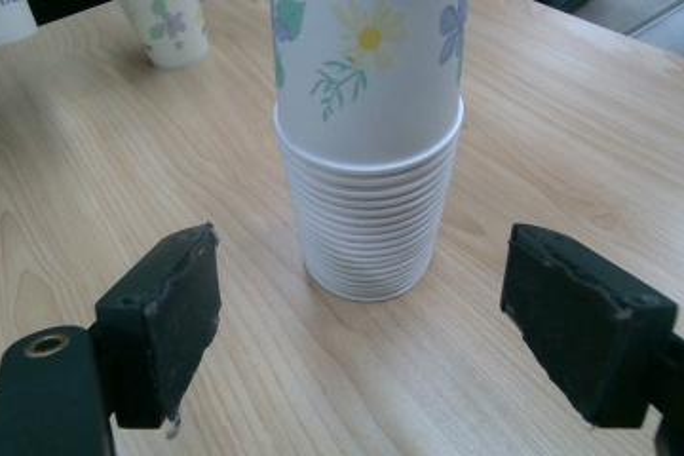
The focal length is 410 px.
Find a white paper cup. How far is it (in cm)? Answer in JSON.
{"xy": [168, 21], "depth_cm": 32.6}
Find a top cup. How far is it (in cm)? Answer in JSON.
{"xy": [369, 52], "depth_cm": 11.0}
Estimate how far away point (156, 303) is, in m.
0.068
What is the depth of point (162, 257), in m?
0.083
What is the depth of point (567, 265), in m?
0.076
